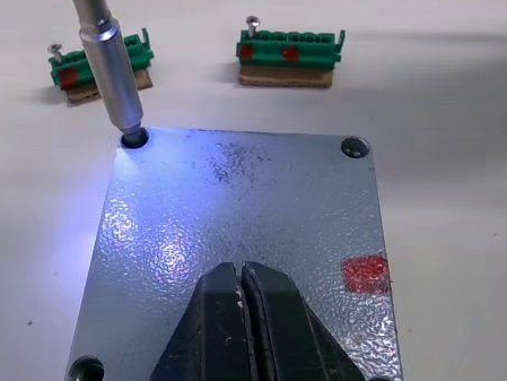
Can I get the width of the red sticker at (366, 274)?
Approximately 0.4 in.
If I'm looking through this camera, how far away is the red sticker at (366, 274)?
Approximately 4.1 in.
